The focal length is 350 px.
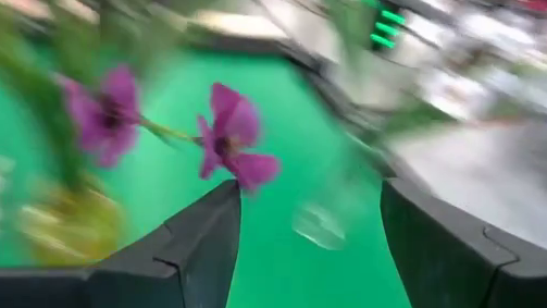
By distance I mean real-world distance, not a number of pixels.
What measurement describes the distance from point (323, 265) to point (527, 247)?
0.339 m

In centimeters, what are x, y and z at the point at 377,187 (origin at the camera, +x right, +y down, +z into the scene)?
(15.3, 4.9, 51.7)

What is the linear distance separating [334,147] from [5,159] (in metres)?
0.431

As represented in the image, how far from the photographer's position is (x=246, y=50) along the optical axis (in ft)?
2.422

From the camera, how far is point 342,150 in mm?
561

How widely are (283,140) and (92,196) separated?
0.327 m

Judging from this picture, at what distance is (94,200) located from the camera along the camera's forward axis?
0.833 ft

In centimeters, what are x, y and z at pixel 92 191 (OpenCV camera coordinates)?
(-12.9, 2.6, 25.1)

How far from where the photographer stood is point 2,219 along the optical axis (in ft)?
1.087

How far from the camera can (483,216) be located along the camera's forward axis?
1926mm

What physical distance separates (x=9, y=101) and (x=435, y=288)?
1.778 feet

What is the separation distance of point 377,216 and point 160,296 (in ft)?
1.479

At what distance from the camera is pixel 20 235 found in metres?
0.324

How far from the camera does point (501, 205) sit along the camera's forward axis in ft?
6.694

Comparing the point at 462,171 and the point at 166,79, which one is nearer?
the point at 166,79

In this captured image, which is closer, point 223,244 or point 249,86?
point 223,244

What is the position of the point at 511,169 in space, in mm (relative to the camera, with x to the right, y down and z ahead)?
(1632, 103, 2394)

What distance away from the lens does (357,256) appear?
1.347 feet

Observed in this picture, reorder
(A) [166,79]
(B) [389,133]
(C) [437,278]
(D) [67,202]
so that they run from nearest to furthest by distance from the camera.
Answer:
(C) [437,278] → (D) [67,202] → (B) [389,133] → (A) [166,79]

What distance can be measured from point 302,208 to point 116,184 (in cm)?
22.1

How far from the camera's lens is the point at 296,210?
1.443 ft

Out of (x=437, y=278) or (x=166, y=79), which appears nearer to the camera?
(x=437, y=278)

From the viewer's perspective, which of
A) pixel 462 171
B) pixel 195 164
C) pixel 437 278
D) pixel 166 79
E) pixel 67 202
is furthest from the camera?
pixel 462 171
